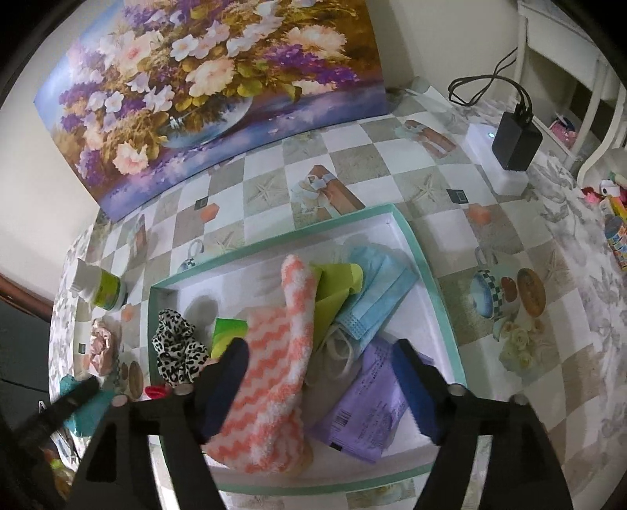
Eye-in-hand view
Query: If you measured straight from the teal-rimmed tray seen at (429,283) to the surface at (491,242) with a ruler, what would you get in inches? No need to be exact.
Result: ~4 in
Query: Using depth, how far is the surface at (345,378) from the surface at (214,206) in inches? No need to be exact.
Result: ~11 in
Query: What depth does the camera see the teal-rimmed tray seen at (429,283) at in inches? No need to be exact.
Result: ~7 in
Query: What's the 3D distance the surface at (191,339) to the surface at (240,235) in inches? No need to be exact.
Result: ~5 in
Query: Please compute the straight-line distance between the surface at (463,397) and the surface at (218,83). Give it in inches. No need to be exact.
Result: ~16 in
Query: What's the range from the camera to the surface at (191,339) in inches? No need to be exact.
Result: ~9 in
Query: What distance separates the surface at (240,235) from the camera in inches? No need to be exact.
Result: ~11 in
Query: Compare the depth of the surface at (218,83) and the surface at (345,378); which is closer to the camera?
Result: the surface at (345,378)
